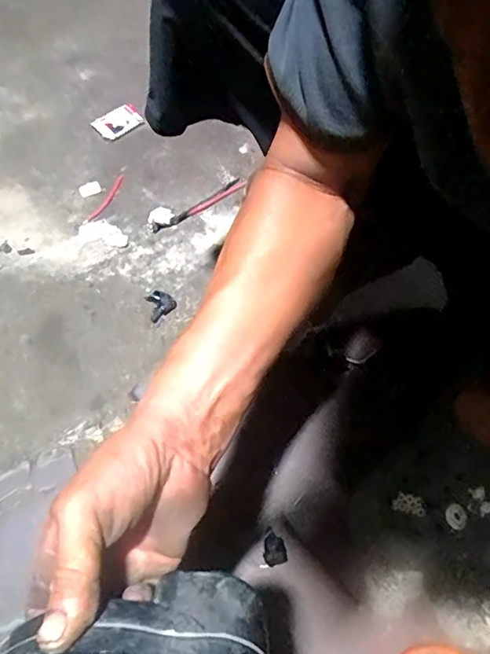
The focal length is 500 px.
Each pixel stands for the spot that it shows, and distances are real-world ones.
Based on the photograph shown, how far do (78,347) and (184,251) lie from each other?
188mm

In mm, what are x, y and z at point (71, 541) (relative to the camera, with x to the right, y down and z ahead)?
(-84, 103, 240)

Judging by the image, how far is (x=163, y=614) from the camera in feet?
0.819

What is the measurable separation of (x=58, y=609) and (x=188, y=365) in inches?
5.44

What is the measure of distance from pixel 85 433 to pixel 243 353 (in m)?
0.315

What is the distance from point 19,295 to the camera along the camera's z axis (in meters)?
0.661

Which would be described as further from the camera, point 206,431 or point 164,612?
point 206,431

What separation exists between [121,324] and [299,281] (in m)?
0.349

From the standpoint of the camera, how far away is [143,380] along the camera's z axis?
1.941 feet

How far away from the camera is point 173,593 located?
26.2 centimetres

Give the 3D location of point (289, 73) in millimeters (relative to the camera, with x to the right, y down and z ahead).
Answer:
(25, -144, 284)

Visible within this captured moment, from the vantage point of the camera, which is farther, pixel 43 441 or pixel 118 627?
pixel 43 441

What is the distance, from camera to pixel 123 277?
65.5 cm

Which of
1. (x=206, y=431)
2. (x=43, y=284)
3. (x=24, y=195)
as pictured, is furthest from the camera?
(x=24, y=195)

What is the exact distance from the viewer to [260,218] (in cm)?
33.1

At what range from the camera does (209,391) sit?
295 mm

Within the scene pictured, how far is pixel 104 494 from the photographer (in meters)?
0.247

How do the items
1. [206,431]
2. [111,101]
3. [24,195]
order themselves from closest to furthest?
1. [206,431]
2. [24,195]
3. [111,101]

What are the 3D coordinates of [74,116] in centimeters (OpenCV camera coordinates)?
(-27.7, -34.0, 80.8)

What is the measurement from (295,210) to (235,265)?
54 millimetres

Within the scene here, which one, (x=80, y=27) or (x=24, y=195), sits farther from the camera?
(x=80, y=27)

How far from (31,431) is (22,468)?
4.0cm

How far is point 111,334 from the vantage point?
613 mm
